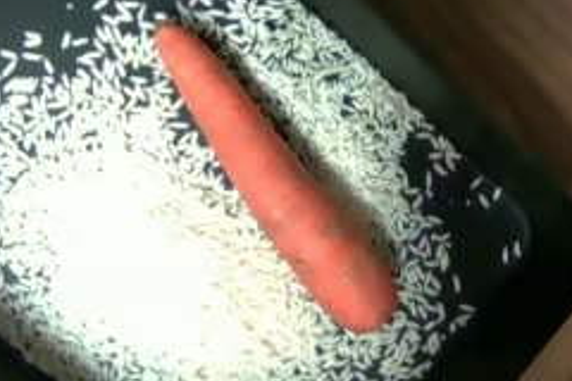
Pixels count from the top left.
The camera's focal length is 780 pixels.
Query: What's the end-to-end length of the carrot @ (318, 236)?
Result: 13.5 centimetres
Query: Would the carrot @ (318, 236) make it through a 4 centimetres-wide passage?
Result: Yes
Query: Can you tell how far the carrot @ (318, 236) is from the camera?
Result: 27.7 centimetres
